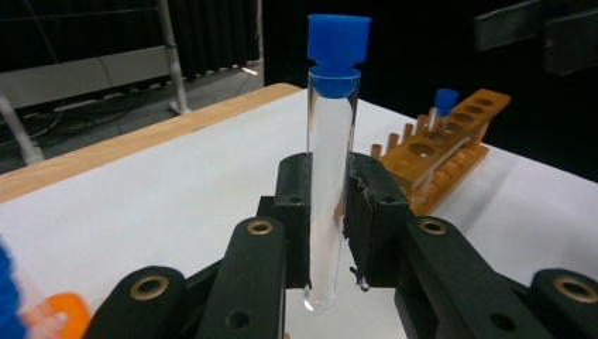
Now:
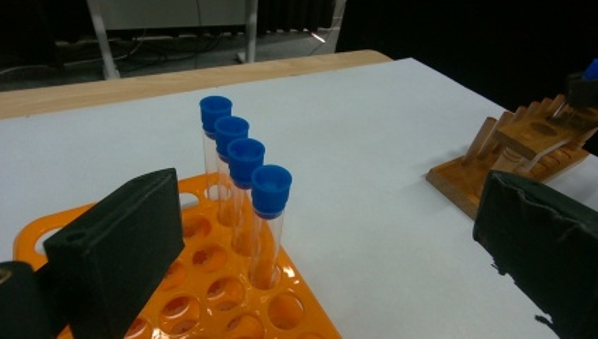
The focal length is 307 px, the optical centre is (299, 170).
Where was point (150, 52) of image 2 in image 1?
[74, 121]
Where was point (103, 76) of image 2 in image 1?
[22, 158]
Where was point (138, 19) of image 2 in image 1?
[51, 90]
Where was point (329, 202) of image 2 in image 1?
hidden
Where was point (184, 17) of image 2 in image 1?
[102, 80]
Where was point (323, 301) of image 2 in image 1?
out of view
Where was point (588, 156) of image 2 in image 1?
[490, 149]
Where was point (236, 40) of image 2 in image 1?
[166, 90]
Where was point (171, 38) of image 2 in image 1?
[96, 102]
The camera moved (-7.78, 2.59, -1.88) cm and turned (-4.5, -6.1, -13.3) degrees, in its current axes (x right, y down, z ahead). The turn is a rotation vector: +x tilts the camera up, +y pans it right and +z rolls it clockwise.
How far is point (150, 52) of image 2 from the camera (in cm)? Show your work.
In image 1: (74, 121)
Lens distortion: small
Corrected for the turn = (74, 121) rotated by (4.5, 6.1, 13.3) degrees = (135, 55)
Disparity in x = 135 - 150 = -15 px
Pixels from centre = 135 - 299 = -164 px
Depth = (focal length * move right - pixels from centre * move ahead) / disparity = (307 * (-7.78) - (-164) * (-1.88)) / (-15) = (-2388.46 - 308.32) / (-15) = -2696.78 / (-15) = 179.8 cm
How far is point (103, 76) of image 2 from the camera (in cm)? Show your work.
In image 1: (22, 158)
Lens distortion: small
Corrected for the turn = (22, 158) rotated by (4.5, 6.1, 13.3) degrees = (85, 80)
Disparity in x = 85 - 103 = -18 px
Pixels from centre = 85 - 299 = -214 px
Depth = (focal length * move right - pixels from centre * move ahead) / disparity = (307 * (-7.78) - (-214) * (-1.88)) / (-18) = (-2388.46 - 402.32) / (-18) = -2790.78 / (-18) = 155.0 cm
